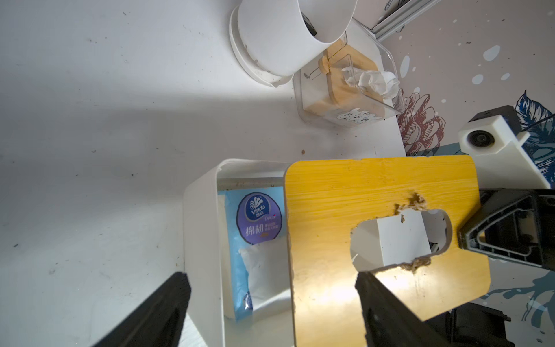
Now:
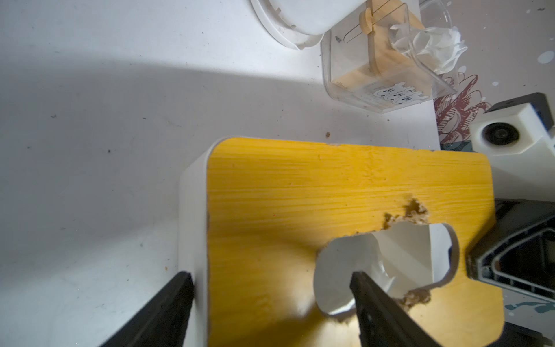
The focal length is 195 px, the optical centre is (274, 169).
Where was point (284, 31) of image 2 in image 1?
[262, 73]
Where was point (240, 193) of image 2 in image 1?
moved
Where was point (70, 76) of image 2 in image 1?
[104, 121]
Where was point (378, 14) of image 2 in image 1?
[333, 59]
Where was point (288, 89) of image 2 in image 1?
[267, 117]
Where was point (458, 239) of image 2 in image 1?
moved
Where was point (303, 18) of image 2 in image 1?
[275, 66]
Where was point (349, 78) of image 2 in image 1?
[316, 106]
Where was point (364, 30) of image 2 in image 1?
[323, 71]
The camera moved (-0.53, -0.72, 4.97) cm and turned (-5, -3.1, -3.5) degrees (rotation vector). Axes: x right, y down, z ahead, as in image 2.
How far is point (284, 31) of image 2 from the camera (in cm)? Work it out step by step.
In image 1: (262, 73)
Lens distortion: small, but non-square pixels can throw off triangulation
Depth by eye ≈ 21.6 cm
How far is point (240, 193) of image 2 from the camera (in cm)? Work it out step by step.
In image 1: it moved, so can't triangulate
Depth by eye ≈ 8.0 cm
